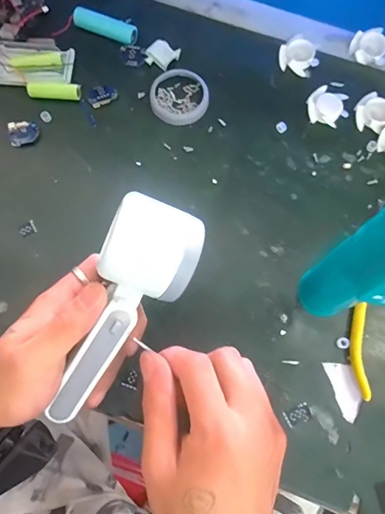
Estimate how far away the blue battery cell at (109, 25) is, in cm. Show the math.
Endpoints: (72, 14), (137, 37)
Physical size ≈ 7.2 cm
Apparent size = √((137 - 72)² + (37 - 14)²) = 69 px
Focal length ≈ 390 px
Depth = focal length × physical size / apparent size = 390 × 7.2 / 69 = 40.7 cm
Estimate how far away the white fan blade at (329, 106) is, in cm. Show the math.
Endpoints: (327, 85), (327, 125)
Physical size ≈ 4.0 cm
Apparent size = 125 - 85 = 40 px
Depth = focal length × physical size / apparent size = 390 × 4.0 / 40 = 39.0 cm
